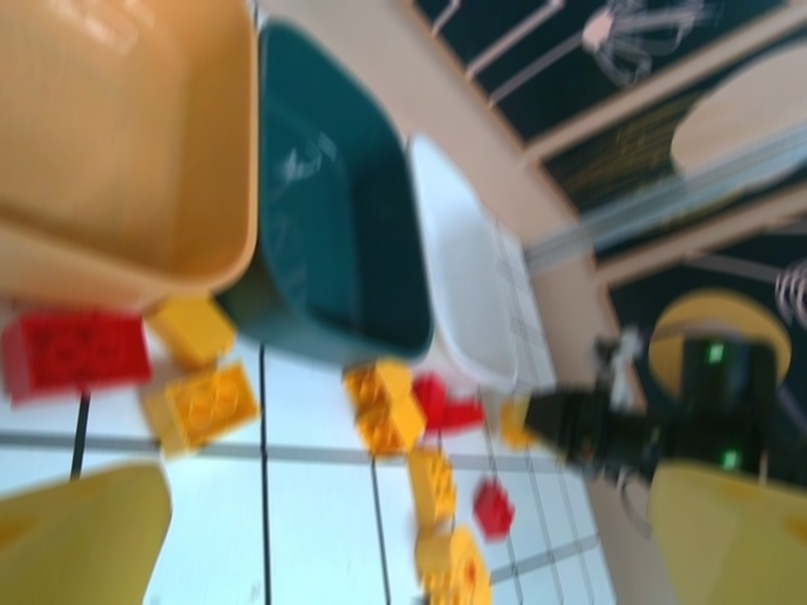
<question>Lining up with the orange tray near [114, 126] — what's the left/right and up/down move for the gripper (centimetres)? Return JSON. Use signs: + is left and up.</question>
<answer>{"left_cm": 16.5, "up_cm": 3.9}</answer>
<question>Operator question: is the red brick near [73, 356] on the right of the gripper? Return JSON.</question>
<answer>{"value": false}</answer>
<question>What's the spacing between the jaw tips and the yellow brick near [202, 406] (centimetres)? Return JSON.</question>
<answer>{"value_cm": 18.2}</answer>
